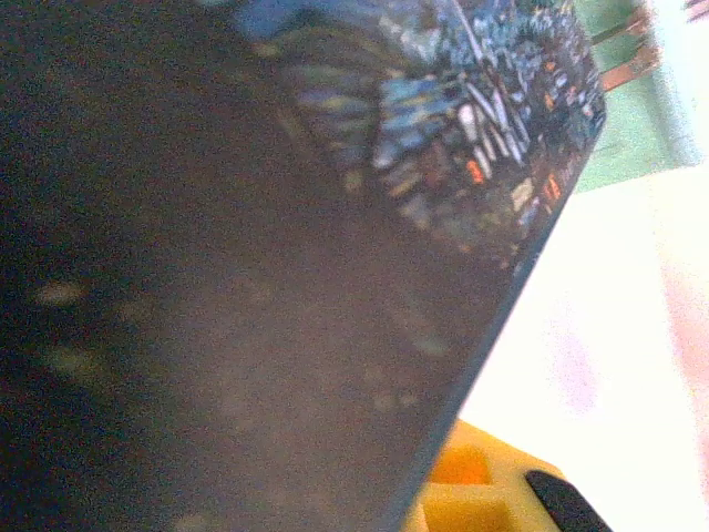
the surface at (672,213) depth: 609 mm.
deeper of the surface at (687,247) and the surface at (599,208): The surface at (687,247).
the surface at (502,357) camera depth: 215 mm.
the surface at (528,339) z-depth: 242 mm.
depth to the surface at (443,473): 69 mm.
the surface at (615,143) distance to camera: 235 mm.
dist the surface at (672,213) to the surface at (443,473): 701 mm.
